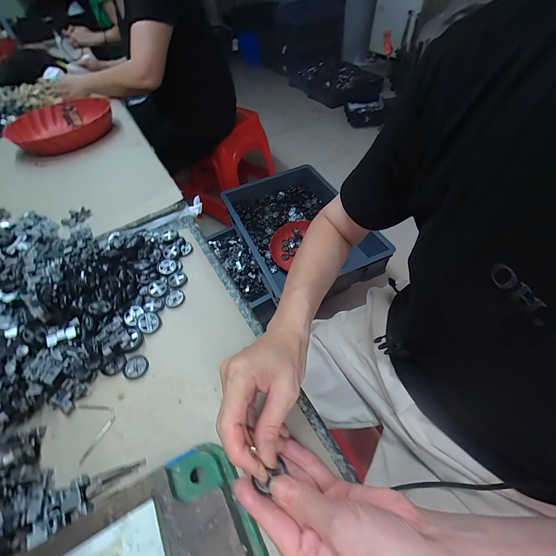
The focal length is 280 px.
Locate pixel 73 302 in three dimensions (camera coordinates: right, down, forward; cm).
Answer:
(-25.7, 3.0, 35.1)

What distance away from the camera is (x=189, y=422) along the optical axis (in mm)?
282

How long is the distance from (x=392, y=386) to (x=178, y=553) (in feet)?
0.98

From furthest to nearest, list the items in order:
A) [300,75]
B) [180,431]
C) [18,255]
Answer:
1. [300,75]
2. [18,255]
3. [180,431]

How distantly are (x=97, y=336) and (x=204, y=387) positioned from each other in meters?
0.14

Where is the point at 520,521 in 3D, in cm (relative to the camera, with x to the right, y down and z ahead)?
(17.9, 18.0, 20.7)

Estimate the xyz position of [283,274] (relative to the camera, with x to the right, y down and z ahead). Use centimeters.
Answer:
(2.0, -1.1, 100.8)

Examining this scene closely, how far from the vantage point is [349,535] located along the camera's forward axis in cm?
17.0

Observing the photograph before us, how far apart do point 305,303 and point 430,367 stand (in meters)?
0.18

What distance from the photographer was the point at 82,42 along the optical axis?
131.7 centimetres

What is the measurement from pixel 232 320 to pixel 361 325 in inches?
9.63

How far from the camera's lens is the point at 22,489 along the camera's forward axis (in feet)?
0.80

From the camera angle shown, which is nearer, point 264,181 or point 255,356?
point 255,356

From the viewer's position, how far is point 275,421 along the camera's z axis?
219 mm

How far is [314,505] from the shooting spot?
189 mm

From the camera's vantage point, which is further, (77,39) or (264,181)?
(77,39)

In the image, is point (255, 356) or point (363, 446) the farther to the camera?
point (363, 446)

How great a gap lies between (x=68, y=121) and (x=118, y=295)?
2.214 feet

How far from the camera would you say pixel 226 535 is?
0.644ft

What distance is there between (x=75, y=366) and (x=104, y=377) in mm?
32

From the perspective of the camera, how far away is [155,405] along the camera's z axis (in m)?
0.29

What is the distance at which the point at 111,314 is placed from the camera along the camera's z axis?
13.79 inches

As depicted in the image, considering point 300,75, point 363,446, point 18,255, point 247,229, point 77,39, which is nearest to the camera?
point 18,255
